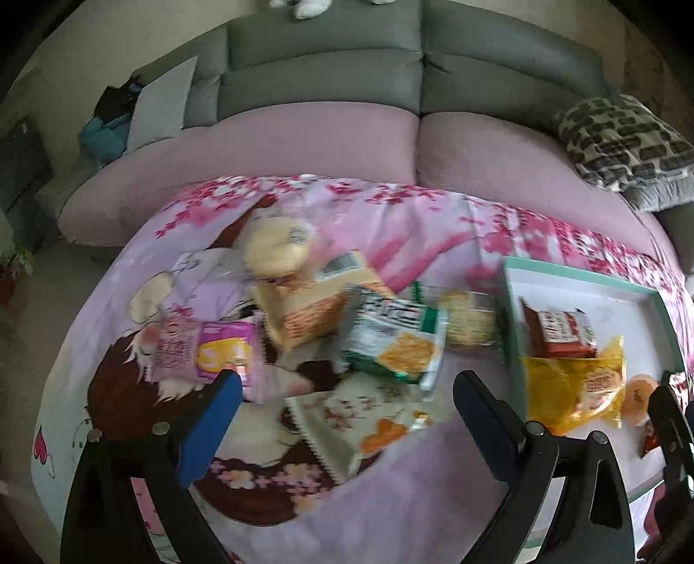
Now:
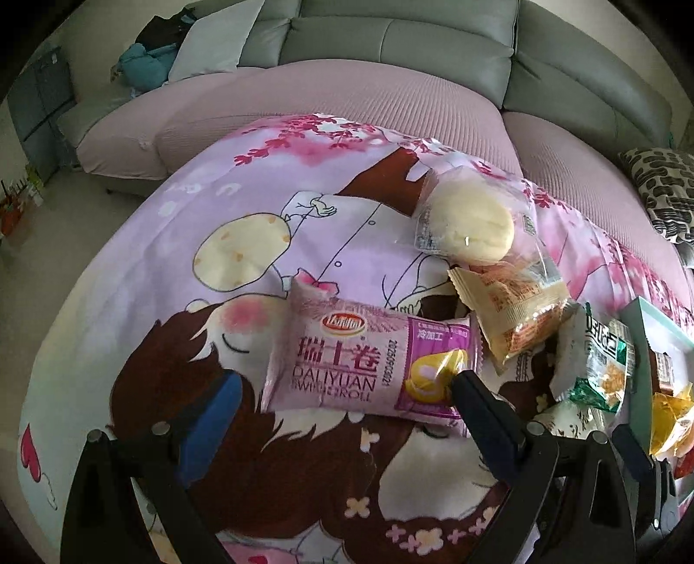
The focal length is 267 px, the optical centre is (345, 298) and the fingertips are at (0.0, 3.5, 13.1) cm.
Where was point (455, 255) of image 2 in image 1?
[257, 274]
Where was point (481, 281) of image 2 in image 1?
[270, 289]
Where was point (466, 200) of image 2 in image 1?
[259, 233]
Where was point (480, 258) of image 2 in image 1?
[273, 272]
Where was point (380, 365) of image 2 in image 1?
[184, 349]
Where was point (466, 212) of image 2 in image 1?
[257, 242]
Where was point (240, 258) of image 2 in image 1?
[148, 303]
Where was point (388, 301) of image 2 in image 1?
[219, 314]
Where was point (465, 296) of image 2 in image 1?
[261, 302]
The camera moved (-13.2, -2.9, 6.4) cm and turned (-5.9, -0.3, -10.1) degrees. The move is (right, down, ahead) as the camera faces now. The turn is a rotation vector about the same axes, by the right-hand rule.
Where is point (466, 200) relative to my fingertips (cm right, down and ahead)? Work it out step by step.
In image 1: (259, 233)
Lens distortion: too large to triangulate
Depth by eye ≈ 13.7 cm
Right of the camera ≈ 7.1 cm
Down from the camera ≈ -5.8 cm
Offset = (right, down, depth) − fingertips = (7.1, -5.8, 13.7) − (0.0, 3.5, 13.1) = (7.1, -9.3, 0.6) cm
Between the fingers? no
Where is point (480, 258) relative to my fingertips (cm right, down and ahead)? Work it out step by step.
In image 1: (273, 272)
Lens distortion: too large to triangulate
Depth by eye ≈ 14.2 cm
Right of the camera ≈ 7.9 cm
Down from the camera ≈ -2.4 cm
Offset = (right, down, depth) − fingertips = (7.9, -2.4, 14.2) − (0.0, 3.5, 13.1) = (7.9, -5.9, 1.1) cm
Between the fingers? no
